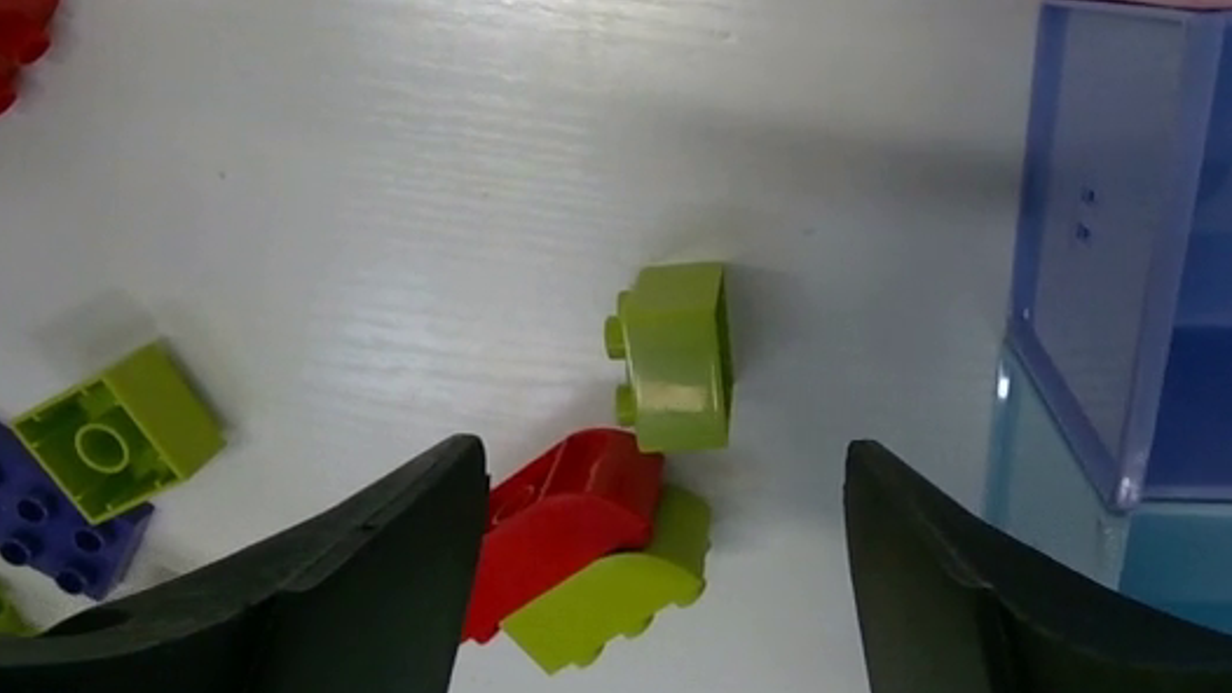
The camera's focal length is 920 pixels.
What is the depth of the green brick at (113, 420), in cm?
21.4
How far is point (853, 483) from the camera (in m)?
0.139
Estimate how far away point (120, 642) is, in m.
0.066
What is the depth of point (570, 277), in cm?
21.4
